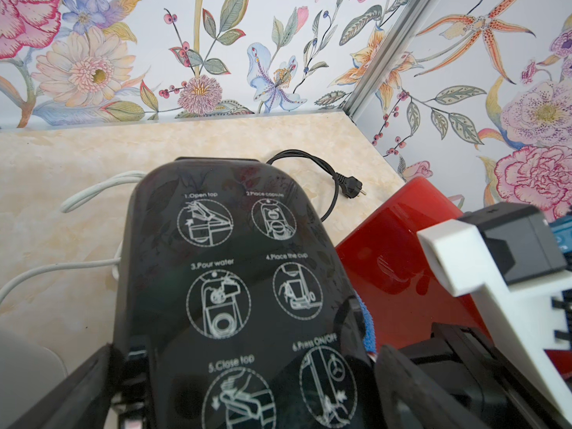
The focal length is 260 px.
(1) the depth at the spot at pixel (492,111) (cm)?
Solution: Estimated at 59.0 cm.
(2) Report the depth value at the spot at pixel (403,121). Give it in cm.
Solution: That's 71.9 cm.
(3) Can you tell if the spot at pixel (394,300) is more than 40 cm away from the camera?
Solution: No.
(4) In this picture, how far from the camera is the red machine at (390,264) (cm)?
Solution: 28.6 cm or so.
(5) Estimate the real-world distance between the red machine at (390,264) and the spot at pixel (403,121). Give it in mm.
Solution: About 544 mm, straight-line.
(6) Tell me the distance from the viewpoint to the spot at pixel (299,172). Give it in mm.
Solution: Close to 530 mm.
